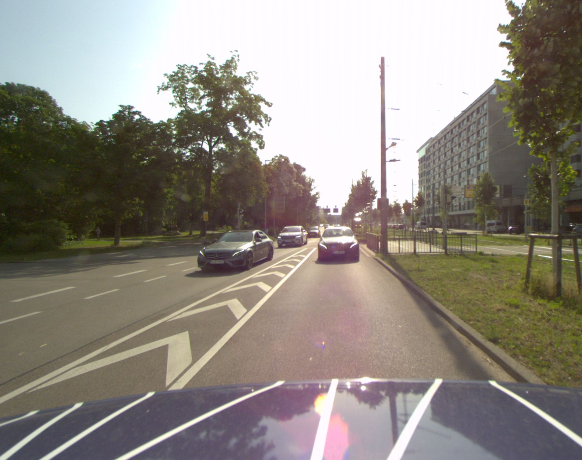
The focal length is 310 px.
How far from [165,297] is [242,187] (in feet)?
74.2

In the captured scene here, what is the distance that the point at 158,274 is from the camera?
11965 millimetres

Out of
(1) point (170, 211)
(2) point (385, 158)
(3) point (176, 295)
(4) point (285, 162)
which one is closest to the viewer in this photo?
(3) point (176, 295)

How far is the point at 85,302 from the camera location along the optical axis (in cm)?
822

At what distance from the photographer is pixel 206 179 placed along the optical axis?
34833mm

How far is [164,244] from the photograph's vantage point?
103 ft

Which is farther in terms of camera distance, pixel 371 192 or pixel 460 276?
pixel 371 192

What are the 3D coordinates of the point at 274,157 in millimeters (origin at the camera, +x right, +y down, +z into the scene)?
(-1926, -10716, 45849)

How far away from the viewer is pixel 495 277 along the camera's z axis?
325 inches

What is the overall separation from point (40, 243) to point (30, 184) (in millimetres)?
3880

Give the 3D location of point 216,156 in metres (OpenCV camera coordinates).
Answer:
(-8.06, -8.34, 36.44)

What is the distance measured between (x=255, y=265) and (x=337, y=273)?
140 inches

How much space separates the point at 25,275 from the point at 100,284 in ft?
17.0

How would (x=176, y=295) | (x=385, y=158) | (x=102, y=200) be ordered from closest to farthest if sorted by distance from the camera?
1. (x=176, y=295)
2. (x=385, y=158)
3. (x=102, y=200)

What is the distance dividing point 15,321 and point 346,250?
32.9ft

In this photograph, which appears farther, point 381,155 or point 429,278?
point 381,155

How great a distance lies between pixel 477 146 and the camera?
69100 mm

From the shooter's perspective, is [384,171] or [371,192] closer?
[384,171]

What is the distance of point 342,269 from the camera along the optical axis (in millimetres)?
11059

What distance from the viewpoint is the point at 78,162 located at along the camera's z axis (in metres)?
23.9

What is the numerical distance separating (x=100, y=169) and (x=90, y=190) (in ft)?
7.68

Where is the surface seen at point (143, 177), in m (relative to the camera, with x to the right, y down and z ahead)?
(-11.48, -4.23, 26.68)

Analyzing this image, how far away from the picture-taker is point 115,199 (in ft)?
93.2
